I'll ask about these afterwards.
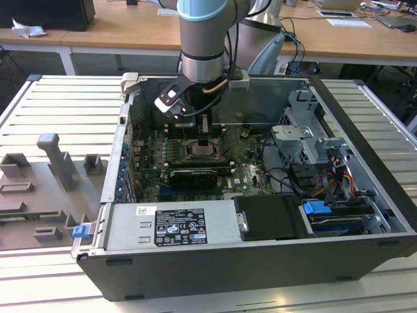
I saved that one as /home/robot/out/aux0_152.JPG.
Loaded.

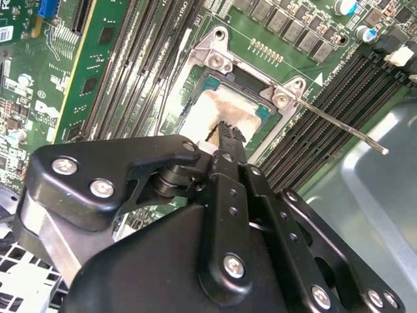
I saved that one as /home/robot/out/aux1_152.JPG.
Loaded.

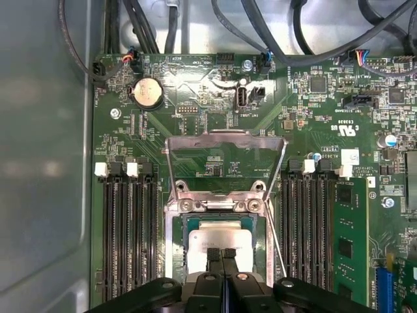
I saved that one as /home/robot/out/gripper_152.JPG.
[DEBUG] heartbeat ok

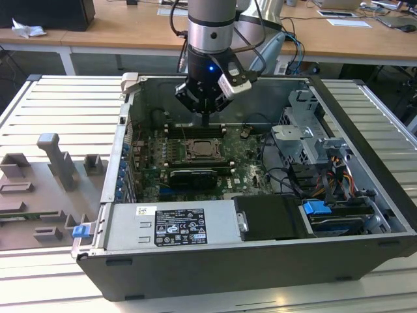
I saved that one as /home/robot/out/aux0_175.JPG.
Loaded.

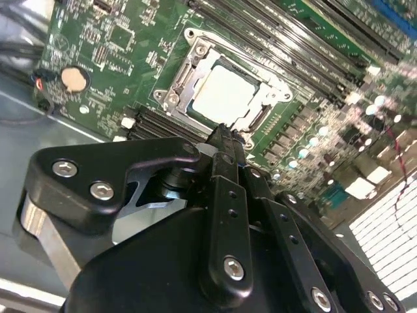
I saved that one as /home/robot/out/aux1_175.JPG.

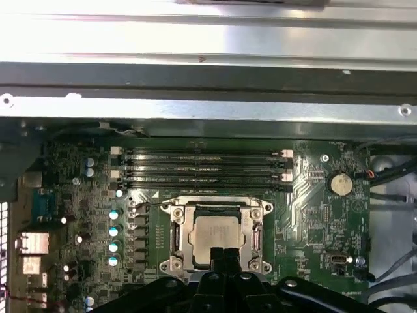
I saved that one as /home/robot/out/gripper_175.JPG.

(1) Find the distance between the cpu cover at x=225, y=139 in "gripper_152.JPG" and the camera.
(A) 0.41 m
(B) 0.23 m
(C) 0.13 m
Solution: C
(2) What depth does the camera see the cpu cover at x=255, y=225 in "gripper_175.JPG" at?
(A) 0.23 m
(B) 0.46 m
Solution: A
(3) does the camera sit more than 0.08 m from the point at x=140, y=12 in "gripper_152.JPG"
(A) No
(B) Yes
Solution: B
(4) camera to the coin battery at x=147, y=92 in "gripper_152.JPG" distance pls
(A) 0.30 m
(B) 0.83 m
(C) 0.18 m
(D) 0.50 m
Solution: C
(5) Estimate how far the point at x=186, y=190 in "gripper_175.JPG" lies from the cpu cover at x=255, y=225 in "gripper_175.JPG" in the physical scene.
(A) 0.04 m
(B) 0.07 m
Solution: B
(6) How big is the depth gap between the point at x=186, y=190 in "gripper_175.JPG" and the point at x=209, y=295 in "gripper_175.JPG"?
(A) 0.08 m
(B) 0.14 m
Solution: B
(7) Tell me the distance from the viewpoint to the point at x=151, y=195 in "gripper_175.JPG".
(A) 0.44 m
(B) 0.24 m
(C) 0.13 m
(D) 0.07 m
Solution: B
